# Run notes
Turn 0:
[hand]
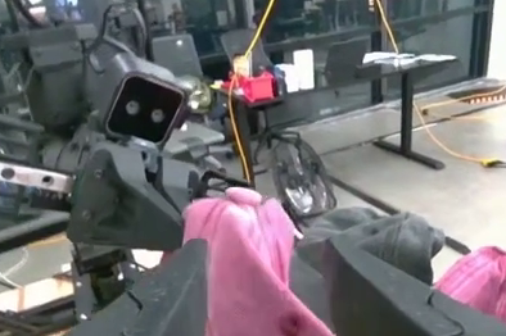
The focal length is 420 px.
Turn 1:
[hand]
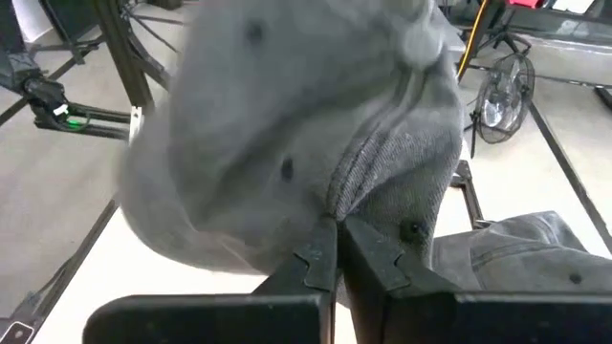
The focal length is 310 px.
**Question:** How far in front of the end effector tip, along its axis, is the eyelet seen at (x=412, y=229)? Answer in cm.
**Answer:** 0.9 cm

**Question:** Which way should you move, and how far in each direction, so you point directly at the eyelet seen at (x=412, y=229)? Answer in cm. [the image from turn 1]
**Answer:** Right by 2.8 cm, then down by 0.7 cm

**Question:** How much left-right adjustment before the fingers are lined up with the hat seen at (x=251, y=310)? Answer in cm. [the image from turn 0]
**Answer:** Left by 0.4 cm

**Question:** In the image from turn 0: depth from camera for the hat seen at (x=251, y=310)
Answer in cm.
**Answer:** 14.3 cm

